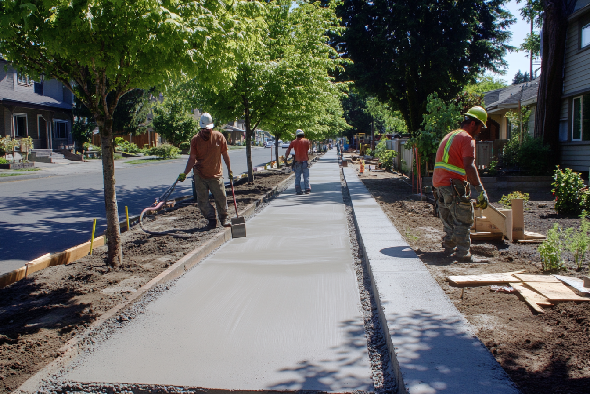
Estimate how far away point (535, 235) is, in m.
6.590
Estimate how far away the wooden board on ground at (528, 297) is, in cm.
393.9
